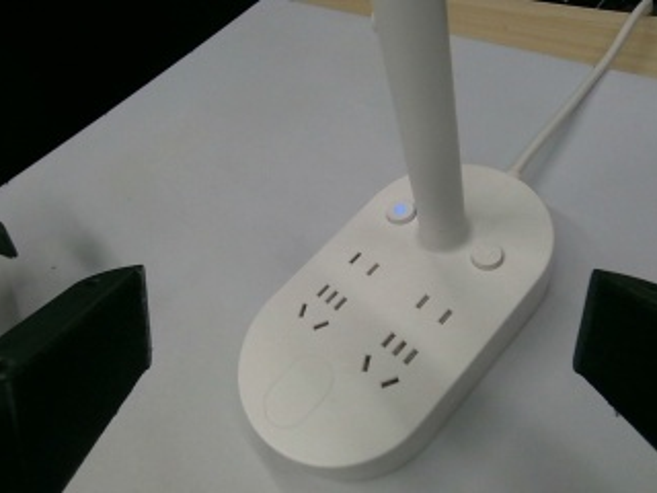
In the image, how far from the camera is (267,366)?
21.0 cm

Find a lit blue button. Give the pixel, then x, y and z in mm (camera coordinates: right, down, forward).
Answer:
(401,212), at (38, -18, 238)

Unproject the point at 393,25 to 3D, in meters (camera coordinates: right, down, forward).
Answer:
(0.020, -0.067, 0.136)

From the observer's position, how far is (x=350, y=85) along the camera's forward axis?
38.0 cm

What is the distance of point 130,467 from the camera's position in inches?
9.21

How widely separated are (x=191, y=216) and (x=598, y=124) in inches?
11.10

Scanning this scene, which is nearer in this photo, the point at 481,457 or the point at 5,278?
the point at 481,457

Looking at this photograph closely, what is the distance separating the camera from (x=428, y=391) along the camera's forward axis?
183mm

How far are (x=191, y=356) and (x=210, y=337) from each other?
0.015m

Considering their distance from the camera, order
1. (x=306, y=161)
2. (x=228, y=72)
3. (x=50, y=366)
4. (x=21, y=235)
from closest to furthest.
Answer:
(x=50, y=366)
(x=306, y=161)
(x=21, y=235)
(x=228, y=72)

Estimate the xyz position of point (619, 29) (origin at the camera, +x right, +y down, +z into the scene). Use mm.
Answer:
(216, -162, 337)

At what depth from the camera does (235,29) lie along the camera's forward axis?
516mm

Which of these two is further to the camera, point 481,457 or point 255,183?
point 255,183

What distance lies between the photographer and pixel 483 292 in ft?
0.660

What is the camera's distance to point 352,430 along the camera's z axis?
18.2 centimetres

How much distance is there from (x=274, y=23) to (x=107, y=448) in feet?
1.452

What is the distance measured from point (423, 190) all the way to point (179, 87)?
373 mm

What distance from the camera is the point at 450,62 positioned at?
151mm
